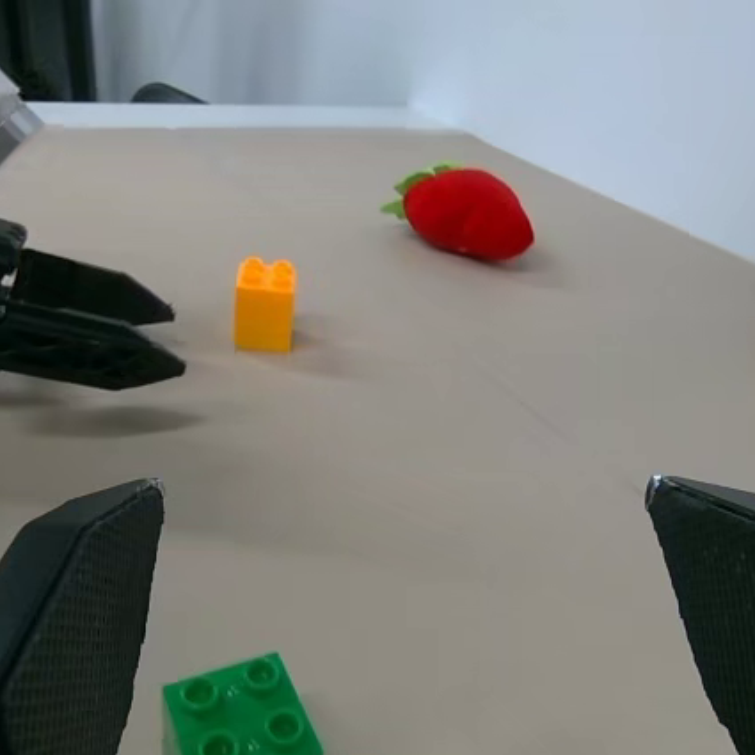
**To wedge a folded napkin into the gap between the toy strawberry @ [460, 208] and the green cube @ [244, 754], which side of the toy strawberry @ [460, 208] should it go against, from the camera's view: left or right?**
left

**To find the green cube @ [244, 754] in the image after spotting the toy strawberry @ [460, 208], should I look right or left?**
left

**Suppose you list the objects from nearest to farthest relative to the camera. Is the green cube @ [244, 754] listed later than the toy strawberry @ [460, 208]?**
no

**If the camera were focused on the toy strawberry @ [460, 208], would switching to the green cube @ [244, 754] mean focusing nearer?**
yes

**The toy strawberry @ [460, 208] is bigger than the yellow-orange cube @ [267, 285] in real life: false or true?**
true

